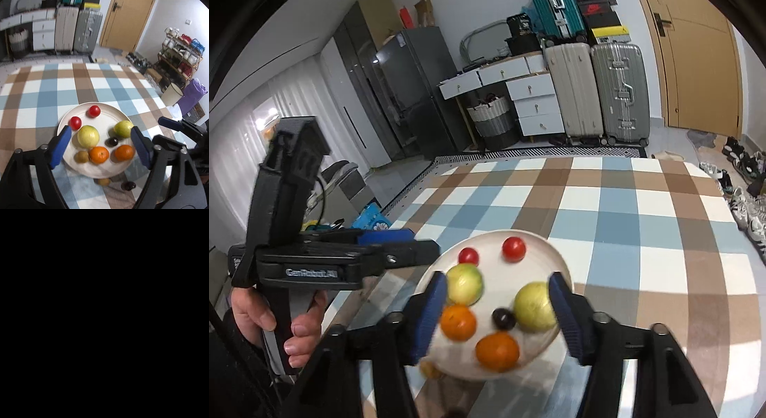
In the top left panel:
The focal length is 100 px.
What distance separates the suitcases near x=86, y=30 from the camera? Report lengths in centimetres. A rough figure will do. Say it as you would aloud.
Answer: One hundred twenty-one centimetres.
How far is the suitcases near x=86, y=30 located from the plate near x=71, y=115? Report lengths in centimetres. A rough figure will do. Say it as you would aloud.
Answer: One hundred fifty-three centimetres.
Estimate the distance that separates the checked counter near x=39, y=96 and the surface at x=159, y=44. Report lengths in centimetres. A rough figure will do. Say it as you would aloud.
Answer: Two hundred fifty centimetres.
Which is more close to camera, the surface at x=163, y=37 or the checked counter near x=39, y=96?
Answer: The checked counter near x=39, y=96.
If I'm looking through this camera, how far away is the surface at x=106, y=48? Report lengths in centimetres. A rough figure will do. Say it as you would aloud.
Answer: Two hundred fourteen centimetres.
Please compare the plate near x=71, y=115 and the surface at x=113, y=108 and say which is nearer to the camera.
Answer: The plate near x=71, y=115.
